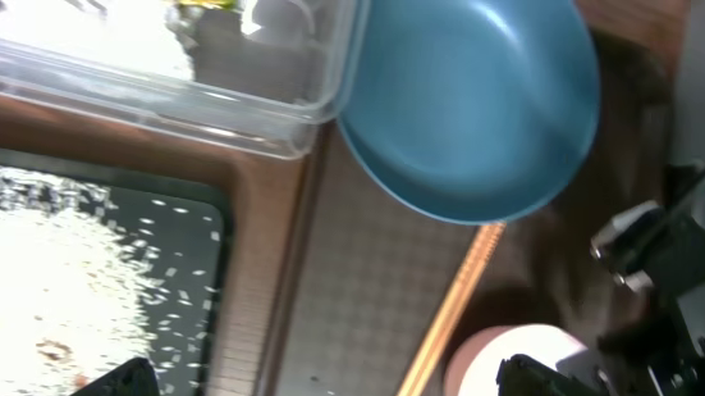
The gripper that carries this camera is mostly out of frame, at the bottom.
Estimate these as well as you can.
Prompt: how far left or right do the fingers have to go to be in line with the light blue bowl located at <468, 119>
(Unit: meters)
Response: 0.117 meters right.

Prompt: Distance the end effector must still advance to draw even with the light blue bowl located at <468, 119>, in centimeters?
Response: 27.2 centimeters.

